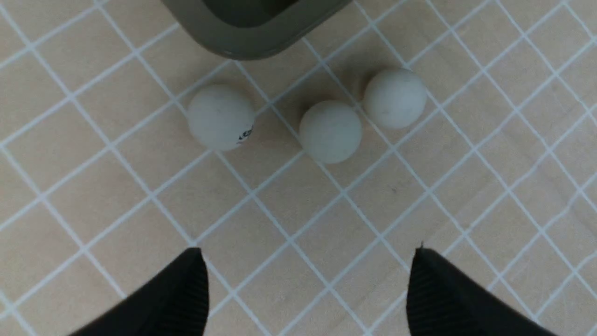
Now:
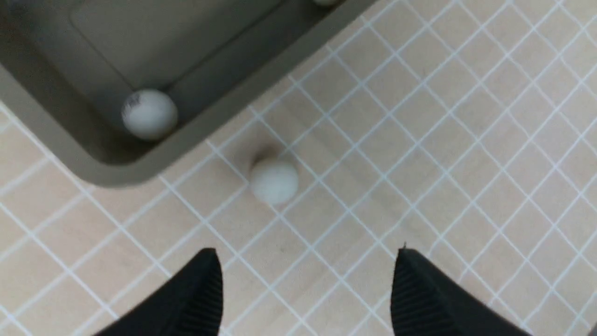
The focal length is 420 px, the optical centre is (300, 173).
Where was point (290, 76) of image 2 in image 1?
out of view
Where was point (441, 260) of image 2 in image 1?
[581, 218]
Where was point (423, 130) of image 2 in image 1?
[562, 60]
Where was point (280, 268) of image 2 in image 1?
[392, 212]
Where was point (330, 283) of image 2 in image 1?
[451, 237]
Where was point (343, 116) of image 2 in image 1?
[471, 34]
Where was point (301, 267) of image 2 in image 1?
[417, 213]
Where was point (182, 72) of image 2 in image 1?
out of view
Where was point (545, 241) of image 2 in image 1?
out of view
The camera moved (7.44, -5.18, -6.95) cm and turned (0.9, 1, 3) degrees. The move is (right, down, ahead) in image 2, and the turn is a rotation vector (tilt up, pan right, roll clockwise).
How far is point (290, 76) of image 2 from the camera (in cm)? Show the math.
Match in image 1: out of view, so can't triangulate
Depth ≈ 37.7 cm
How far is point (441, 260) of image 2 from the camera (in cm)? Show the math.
Match in image 1: (581, 218)
Lens distortion: small
With the camera's turn undone = (581, 218) rotated by (-0.9, -1, -3) degrees = (573, 210)
Parallax in x = 573 − 441 = 132 px
Pixels from centre = 573 − 300 = 273 px
Depth = (focal length × move right − pixels from centre × move ahead) ÷ parallax = (420 × 7.44 − 273 × (-6.95)) ÷ 132 = (3124.8 − (-1897.35)) ÷ 132 = 5022.15 ÷ 132 = 38.0 cm
